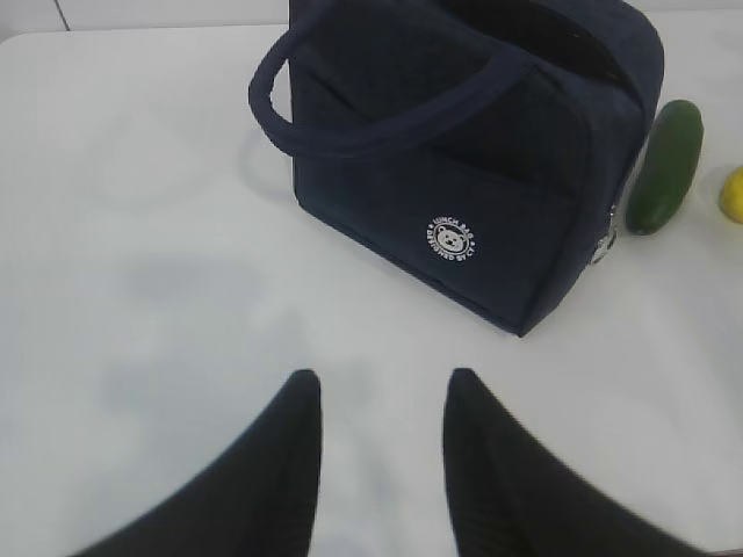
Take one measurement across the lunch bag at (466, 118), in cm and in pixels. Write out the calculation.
Physical span ~ 20.7 cm
Endpoints: (286, 31), (621, 193)
Span in the image = sqrt((621 - 286)**2 + (193 - 31)**2) = 372 px
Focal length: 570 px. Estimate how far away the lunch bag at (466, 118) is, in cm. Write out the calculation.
Depth = focal length * physical span / span in the image = 570 * 20.7 / 372 = 31.7 cm
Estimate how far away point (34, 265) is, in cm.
42.8
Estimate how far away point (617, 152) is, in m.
0.292
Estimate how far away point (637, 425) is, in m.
0.354
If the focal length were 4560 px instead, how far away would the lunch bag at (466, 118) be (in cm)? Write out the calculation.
Depth = focal length * physical span / span in the image = 4560 * 20.7 / 372 = 253.7 cm
